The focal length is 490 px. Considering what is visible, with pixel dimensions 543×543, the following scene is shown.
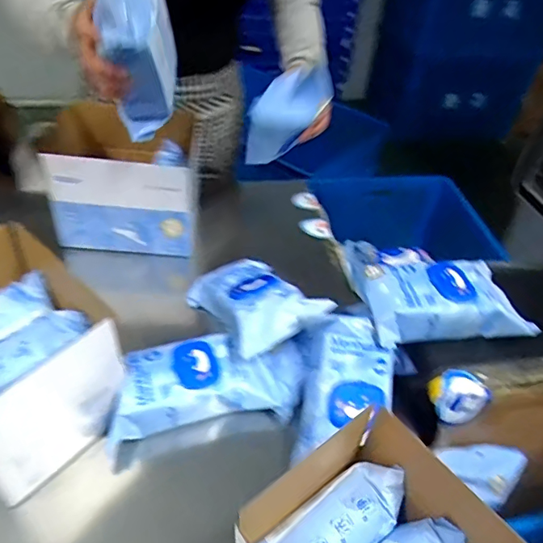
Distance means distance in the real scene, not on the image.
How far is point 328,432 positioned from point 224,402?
15.5cm

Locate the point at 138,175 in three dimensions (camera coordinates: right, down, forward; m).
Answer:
(-0.229, -0.165, 0.849)

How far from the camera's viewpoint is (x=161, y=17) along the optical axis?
605 mm

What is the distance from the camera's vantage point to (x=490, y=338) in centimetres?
73.2

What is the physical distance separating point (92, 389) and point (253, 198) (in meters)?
0.60

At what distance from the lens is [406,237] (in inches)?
72.66

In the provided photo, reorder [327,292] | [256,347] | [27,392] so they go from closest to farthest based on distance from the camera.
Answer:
[27,392] < [256,347] < [327,292]

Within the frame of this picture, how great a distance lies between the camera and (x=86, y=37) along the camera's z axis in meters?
0.58

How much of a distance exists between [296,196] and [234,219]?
6.08 inches

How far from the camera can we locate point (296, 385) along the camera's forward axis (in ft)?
2.42

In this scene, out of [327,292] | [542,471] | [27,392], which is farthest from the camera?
[542,471]

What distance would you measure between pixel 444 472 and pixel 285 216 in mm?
676

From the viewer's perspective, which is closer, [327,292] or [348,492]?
[348,492]

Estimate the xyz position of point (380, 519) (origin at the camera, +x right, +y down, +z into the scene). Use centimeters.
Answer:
(12.1, 27.7, 55.1)

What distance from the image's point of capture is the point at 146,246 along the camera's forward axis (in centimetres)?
92.2

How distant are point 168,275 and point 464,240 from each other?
104.0cm

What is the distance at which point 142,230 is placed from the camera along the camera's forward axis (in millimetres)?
907

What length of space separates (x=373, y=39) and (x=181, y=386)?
8.077 feet

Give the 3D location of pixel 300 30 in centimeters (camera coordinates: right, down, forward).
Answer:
(5.6, -46.9, 95.8)

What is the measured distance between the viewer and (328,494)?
0.54 metres

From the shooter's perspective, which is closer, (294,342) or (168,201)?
(294,342)

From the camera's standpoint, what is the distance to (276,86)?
76.3 centimetres

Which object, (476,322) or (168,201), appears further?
(168,201)
